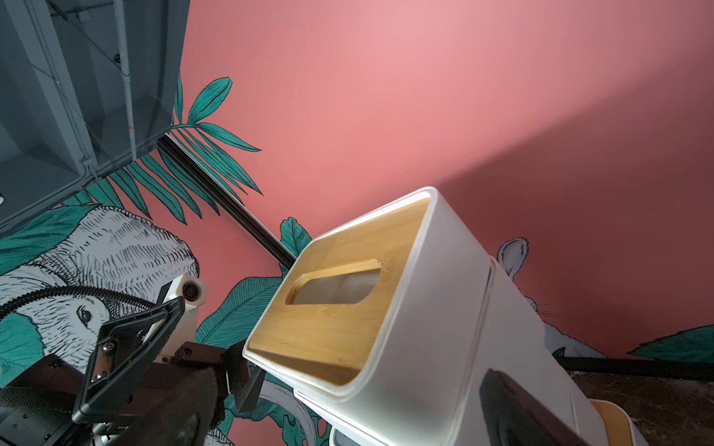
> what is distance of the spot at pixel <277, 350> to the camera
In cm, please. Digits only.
18.4
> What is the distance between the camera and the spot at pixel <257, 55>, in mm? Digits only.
477
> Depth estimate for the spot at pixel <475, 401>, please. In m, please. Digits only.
0.125
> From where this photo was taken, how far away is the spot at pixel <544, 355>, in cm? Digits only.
18.1
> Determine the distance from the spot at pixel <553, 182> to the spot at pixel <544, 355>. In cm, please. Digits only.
26.6
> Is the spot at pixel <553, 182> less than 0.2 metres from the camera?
no
